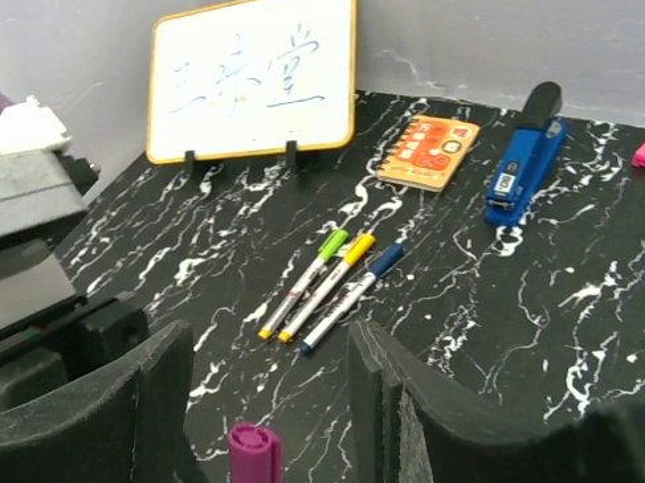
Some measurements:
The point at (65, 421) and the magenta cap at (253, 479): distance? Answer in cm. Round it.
8

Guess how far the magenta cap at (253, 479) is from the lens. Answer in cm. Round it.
14

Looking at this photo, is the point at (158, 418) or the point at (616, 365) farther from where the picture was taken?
point at (616, 365)

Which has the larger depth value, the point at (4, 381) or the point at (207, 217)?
point at (207, 217)

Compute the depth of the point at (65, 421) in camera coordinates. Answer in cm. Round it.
7

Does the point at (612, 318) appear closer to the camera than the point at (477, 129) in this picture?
Yes.

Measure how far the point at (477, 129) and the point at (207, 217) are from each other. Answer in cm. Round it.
33

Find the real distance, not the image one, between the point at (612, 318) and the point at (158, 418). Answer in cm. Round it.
40

